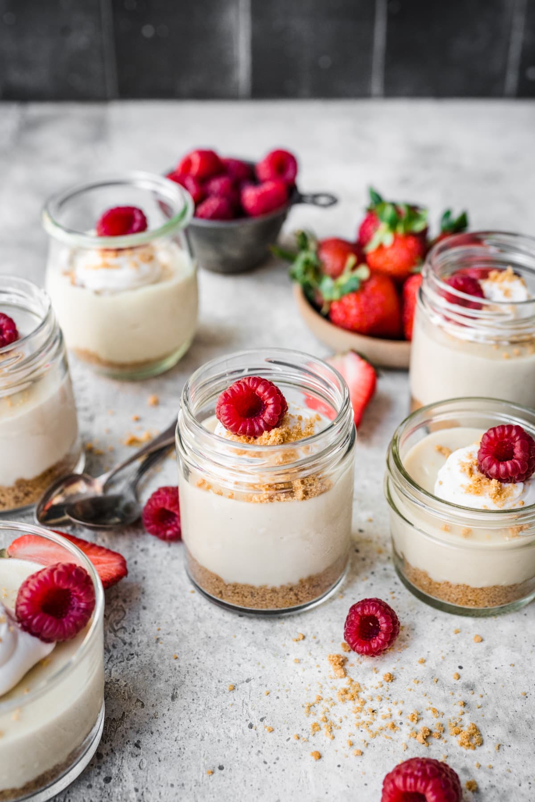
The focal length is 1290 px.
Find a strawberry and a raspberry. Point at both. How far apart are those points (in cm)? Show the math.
Strawberry: pixel (58, 554), depth ≈ 43.0 cm
Raspberry: pixel (55, 602), depth ≈ 41.4 cm
Difference in the image plane ≈ 1.4 cm
Depth difference = 43.0 - 41.4 = 1.6 cm
Total distance = sqrt(difference in the image plane^2 + depth difference^2) = sqrt(1.4^2 + 1.6^2) = 2.1 cm
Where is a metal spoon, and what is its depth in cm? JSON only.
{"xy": [88, 483], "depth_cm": 52.9}
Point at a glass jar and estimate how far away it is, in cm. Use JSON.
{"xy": [268, 490], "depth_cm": 44.7}
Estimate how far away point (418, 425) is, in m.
0.51
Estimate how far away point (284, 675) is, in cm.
46.2
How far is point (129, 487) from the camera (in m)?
0.54
